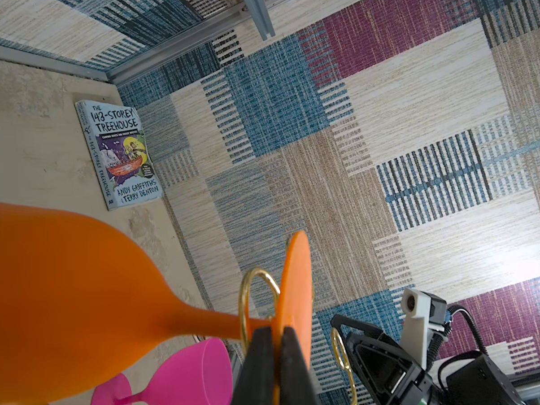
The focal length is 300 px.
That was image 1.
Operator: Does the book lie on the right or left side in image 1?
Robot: Left.
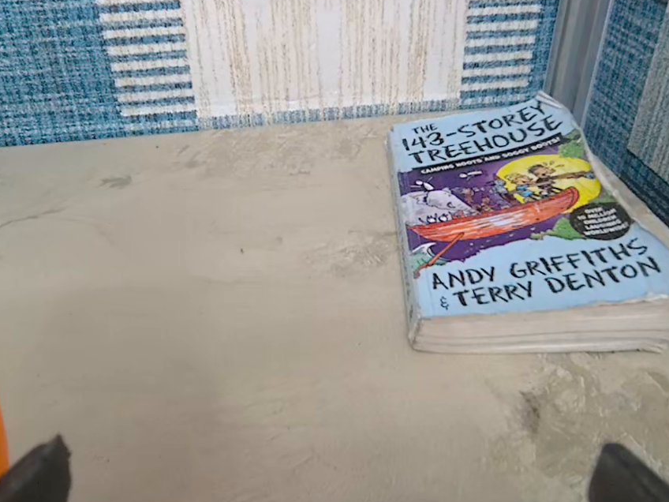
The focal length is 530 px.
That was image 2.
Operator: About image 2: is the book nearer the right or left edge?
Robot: Right.
